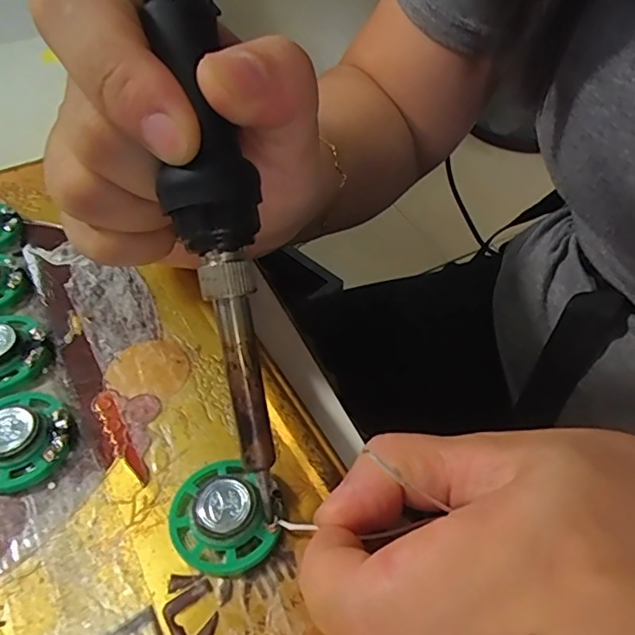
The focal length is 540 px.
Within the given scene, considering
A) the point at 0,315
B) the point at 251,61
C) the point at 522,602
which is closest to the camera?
the point at 522,602

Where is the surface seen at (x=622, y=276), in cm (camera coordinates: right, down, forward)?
(16.5, -2.2, 28.1)

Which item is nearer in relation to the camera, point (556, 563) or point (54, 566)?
point (556, 563)

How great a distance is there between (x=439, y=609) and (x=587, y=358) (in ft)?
0.780

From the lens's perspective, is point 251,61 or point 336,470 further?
point 336,470

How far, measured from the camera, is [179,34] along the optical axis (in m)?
0.119

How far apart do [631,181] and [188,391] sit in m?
0.181

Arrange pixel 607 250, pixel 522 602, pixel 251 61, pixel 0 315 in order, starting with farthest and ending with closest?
pixel 607 250, pixel 0 315, pixel 251 61, pixel 522 602

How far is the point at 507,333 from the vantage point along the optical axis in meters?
0.357

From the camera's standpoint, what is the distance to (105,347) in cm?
17.6

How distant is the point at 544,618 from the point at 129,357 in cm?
13.5

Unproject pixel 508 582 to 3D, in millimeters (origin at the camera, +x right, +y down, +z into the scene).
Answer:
(32, 44, 88)

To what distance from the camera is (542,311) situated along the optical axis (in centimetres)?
32.1

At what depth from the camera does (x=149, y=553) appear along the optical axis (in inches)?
5.34

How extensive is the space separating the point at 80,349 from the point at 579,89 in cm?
21.2

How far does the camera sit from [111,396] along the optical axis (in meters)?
0.163

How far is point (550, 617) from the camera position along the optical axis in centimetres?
8.5

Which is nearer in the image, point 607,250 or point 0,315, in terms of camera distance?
point 0,315

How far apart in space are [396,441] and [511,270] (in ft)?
0.887

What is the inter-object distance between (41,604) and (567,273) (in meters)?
0.306

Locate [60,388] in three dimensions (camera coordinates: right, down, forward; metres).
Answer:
(-0.077, 0.021, 0.166)

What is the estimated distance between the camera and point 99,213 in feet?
0.437

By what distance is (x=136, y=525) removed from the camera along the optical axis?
0.460ft
